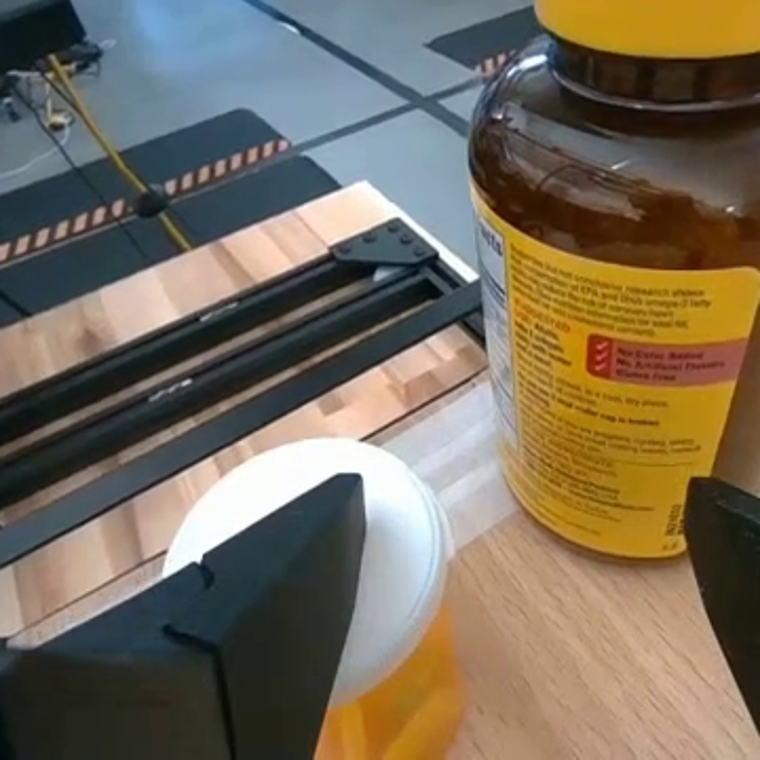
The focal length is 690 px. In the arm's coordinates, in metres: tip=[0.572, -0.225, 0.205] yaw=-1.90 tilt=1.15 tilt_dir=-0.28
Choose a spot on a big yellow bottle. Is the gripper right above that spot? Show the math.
Big yellow bottle: at (680, 136)
Where the gripper would land: (548, 668)
Gap right in the picture ~ 0.026 m
Gap up in the picture ~ 0.031 m
Picture right, in the arm's axes = (cos(yaw), sin(yaw)) = (cos(-1.90), sin(-1.90)) = (-0.323, -0.946)
Picture up, in the arm's axes = (-sin(yaw), cos(yaw)) = (0.946, -0.323)
Move = gap right * picture right + gap up * picture up = 0.026 * (-0.323, -0.946) + 0.031 * (0.946, -0.323) = (0.021, -0.035) m
Target = tip + move = (0.572, -0.225) + (0.021, -0.035) = (0.593, -0.260) m
Length of the move = sqrt(0.021**2 + (-0.035)**2) = 0.041 m
Lined up (within 0.02 m)? 0.041 >= 0.02, so no
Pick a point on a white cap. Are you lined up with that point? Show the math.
White cap: at (410, 545)
Where the gripper would land: (548, 668)
Gap right in the picture ~ -0.019 m
Gap up in the picture ~ -0.006 m (measured parallel to the ground, though from here the point appears above the landing spot)
Picture right, in the arm's axes = (cos(yaw), sin(yaw)) = (cos(-1.90), sin(-1.90)) = (-0.323, -0.946)
Picture up, in the arm's axes = (-sin(yaw), cos(yaw)) = (0.946, -0.323)
Move = gap right * picture right + gap up * picture up = -0.019 * (-0.323, -0.946) + (-0.006) * (0.946, -0.323) = (0.000, 0.020) m
Target = tip + move = (0.572, -0.225) + (0.000, 0.020) = (0.572, -0.205) m
Length of the move = sqrt(0.000**2 + 0.020**2) = 0.02000 m
Lined up (within 0.02 m)? 0.02000 >= 0.02, so no
